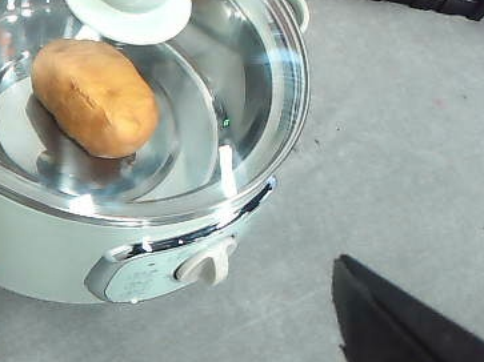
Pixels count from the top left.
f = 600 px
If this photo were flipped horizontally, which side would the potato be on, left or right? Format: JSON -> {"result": "right"}
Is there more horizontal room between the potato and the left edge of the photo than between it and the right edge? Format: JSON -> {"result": "no"}
